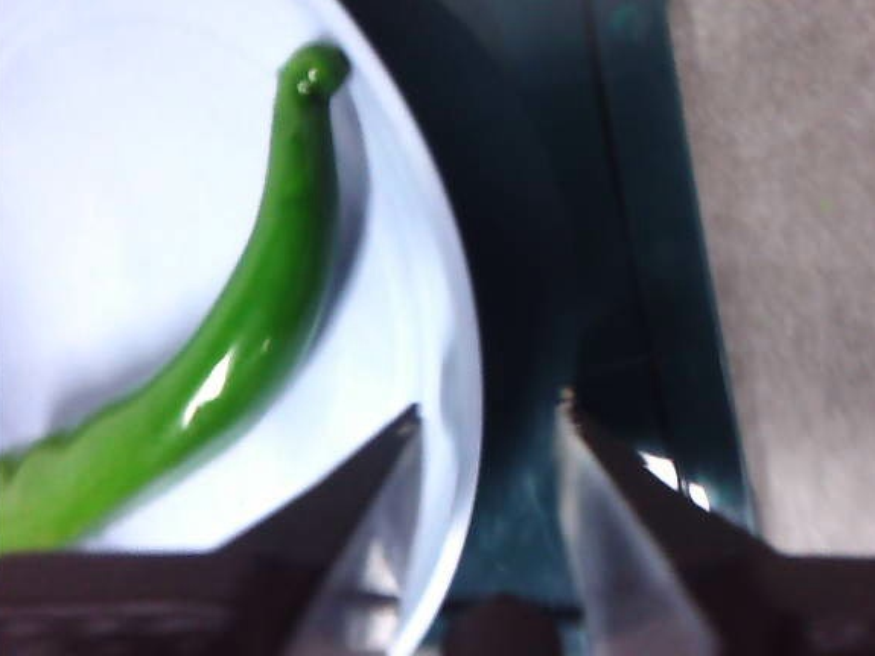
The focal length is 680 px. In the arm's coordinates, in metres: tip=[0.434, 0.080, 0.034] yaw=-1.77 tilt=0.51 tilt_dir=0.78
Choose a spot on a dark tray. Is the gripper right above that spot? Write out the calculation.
Dark tray: pixel (633, 230)
Spot straight below the gripper: (490, 420)
Gap right in the picture ≈ 0.024 m
Gap up in the picture ≈ 0.038 m
Picture right, in the arm's axes = (cos(yaw), sin(yaw)) = (cos(-1.77), sin(-1.77)) = (-0.198, -0.980)
Picture up, in the arm's axes = (-sin(yaw), cos(yaw)) = (0.980, -0.198)
Move = gap right × picture right + gap up × picture up = 0.024 × (-0.198, -0.980) + 0.038 × (0.980, -0.198) = (0.032, -0.031) m
New position = tip + move = (0.434, 0.080) + (0.032, -0.031) = (0.466, 0.049) m
Distance to move = √(0.032² + (-0.031)²) = 0.045 m
Lined up (within 0.02 m)? 0.045 ≥ 0.02, so no
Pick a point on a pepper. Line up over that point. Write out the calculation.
Pepper: pixel (250, 321)
Spot straight below the gripper: (490, 420)
Gap right in the picture ≈ -0.047 m
Gap up in the picture ≈ 0.017 m
Picture right, in the arm's axes = (cos(yaw), sin(yaw)) = (cos(-1.77), sin(-1.77)) = (-0.198, -0.980)
Picture up, in the arm's axes = (-sin(yaw), cos(yaw)) = (0.980, -0.198)
Move = gap right × picture right + gap up × picture up = -0.047 × (-0.198, -0.980) + 0.017 × (0.980, -0.198) = (0.026, 0.043) m
New position = tip + move = (0.434, 0.080) + (0.026, 0.043) = (0.460, 0.123) m
Distance to move = √(0.026² + 0.043²) = 0.050 m
Lined up before moving (within 0.02 m)? 0.050 ≥ 0.02, so no
